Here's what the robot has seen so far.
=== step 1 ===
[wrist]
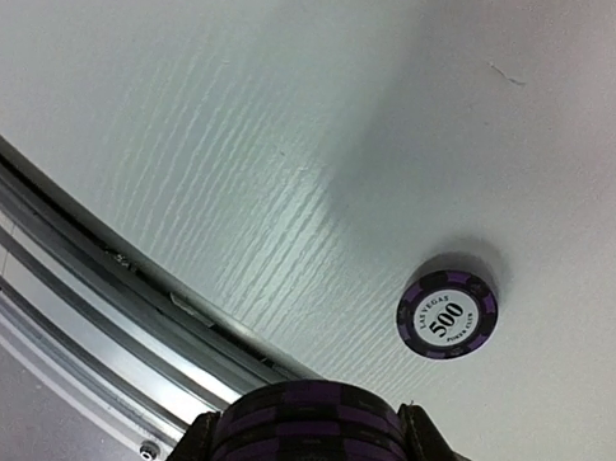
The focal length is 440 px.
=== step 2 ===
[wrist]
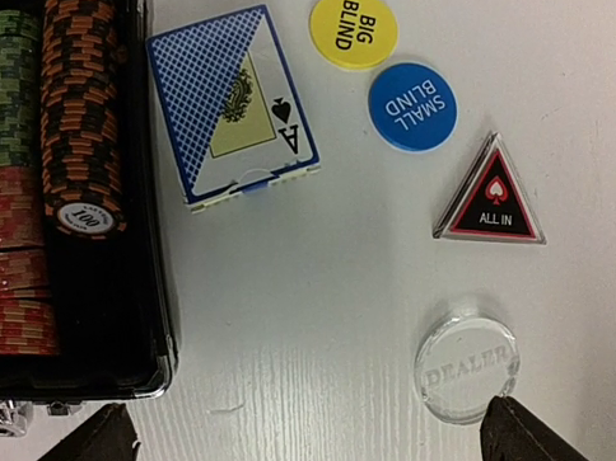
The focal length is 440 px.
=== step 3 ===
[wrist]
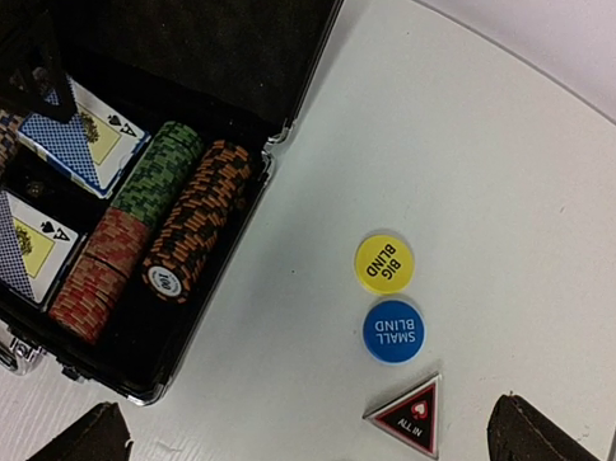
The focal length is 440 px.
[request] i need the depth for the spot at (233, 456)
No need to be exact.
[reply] 28 centimeters
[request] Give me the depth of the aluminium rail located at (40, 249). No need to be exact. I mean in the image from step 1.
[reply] 19 centimeters
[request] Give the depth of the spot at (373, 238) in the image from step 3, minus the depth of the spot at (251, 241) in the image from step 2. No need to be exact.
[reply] 14 centimeters
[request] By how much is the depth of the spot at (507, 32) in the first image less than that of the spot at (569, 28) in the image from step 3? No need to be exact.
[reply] 31 centimeters
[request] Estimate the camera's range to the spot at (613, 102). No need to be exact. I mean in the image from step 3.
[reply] 50 centimeters
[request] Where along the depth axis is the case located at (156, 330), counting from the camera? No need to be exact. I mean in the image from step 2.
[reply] 18 centimeters
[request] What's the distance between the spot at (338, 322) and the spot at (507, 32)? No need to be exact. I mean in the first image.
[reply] 13 centimeters
